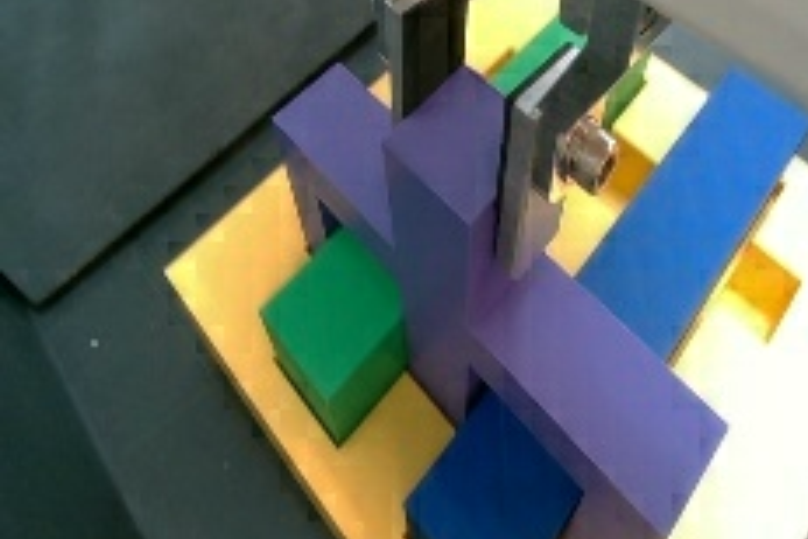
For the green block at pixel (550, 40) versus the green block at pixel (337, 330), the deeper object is the green block at pixel (550, 40).
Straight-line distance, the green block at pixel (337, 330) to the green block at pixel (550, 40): 142 millimetres.
